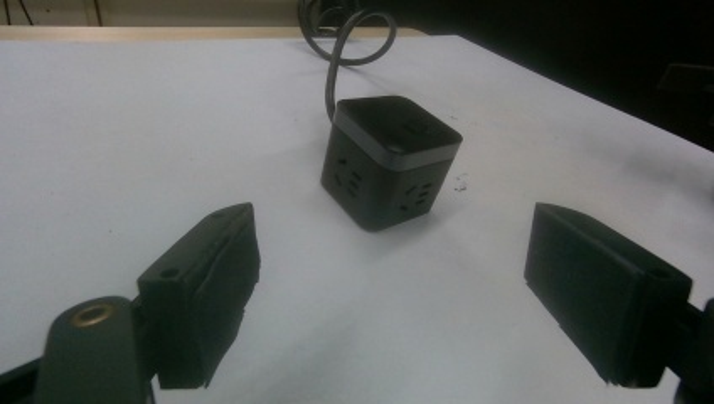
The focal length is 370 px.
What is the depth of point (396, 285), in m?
0.192
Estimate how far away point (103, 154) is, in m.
0.216
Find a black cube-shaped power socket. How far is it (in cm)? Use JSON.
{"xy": [393, 147], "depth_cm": 18.4}
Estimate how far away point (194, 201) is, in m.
0.204
